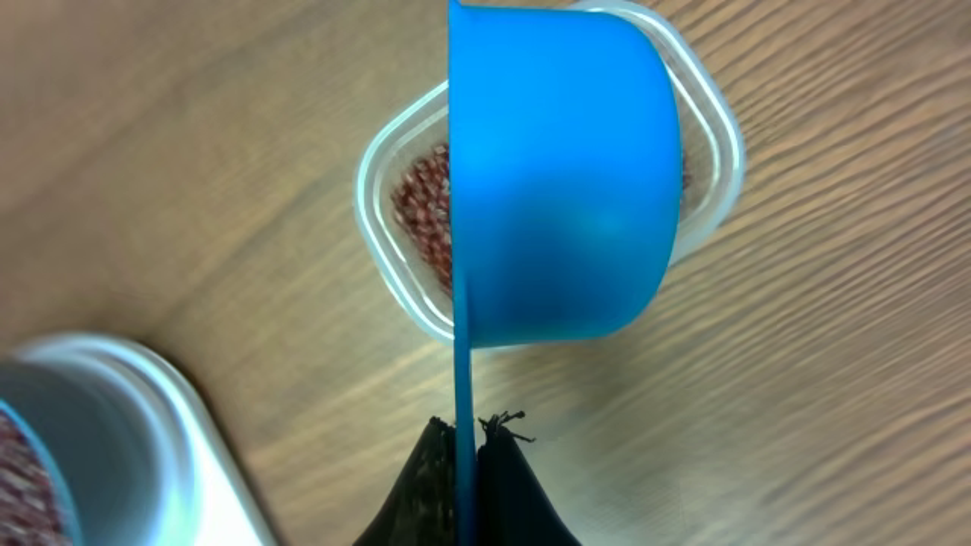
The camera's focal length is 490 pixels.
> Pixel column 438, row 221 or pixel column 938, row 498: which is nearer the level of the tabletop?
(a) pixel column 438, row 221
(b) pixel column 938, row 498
(b) pixel column 938, row 498
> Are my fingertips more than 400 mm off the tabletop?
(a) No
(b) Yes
(a) No
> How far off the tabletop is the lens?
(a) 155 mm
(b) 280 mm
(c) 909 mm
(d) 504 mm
(b) 280 mm
